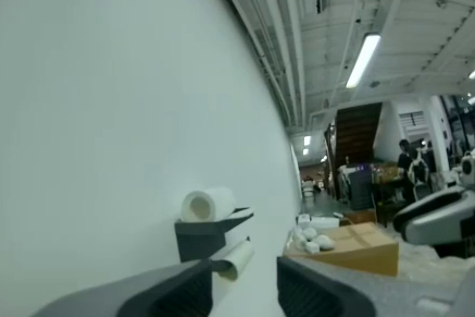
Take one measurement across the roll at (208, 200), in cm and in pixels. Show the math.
Real span ≈ 5.2 cm
Opposite edges: (208, 189), (208, 221)
Apparent span = 221 - 189 = 32 px
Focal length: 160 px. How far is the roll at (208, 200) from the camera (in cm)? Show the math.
Depth = focal length * real span / apparent span = 160 * 5.2 / 32 = 26.0 cm
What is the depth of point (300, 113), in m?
2.97
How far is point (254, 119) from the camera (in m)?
0.92
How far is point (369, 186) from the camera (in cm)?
282.9
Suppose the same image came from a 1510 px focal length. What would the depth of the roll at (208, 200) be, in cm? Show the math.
Depth = focal length * real span / apparent span = 1510 * 5.2 / 32 = 245.4 cm
